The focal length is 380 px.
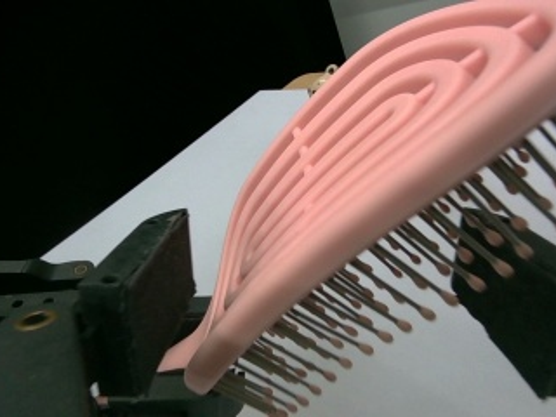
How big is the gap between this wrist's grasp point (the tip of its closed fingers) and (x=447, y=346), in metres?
0.13

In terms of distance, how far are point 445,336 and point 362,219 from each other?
0.17 m

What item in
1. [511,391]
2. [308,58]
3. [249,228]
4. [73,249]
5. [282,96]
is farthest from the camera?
[308,58]

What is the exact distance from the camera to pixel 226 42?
149.3cm

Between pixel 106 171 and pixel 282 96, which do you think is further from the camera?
pixel 106 171

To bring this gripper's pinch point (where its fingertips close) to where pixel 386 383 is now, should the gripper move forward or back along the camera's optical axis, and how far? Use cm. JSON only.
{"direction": "forward", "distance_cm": 8.2}

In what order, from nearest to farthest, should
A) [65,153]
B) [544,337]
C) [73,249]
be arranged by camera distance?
[544,337], [73,249], [65,153]

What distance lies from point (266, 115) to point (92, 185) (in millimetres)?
899

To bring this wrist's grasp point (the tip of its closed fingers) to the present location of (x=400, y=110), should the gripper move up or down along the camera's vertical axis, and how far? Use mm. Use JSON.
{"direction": "up", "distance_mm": 30}

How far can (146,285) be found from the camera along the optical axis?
0.257ft

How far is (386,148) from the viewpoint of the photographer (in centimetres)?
7.5

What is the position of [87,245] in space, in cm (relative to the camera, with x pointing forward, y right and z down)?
(46.9, -23.4, 4.6)

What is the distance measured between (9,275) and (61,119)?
115.5 centimetres

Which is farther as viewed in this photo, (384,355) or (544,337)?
(384,355)

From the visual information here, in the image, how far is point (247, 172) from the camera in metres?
0.44

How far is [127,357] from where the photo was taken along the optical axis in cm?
7.3

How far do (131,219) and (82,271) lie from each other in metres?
0.34

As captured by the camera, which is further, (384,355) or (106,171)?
(106,171)

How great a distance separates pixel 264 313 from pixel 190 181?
43.7 cm

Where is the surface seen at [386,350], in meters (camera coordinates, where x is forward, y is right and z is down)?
(0.208, 0.061, 0.079)

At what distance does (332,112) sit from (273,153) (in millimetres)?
25

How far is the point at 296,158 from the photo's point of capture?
11.6 cm

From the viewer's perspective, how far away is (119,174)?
1.30 metres

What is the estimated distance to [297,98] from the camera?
55.9 centimetres

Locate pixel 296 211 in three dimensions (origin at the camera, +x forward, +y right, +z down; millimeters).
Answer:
(97, 5, 1)

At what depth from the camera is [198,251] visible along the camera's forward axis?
361mm

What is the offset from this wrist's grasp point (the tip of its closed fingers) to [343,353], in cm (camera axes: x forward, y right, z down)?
(10.6, 2.6, 7.6)
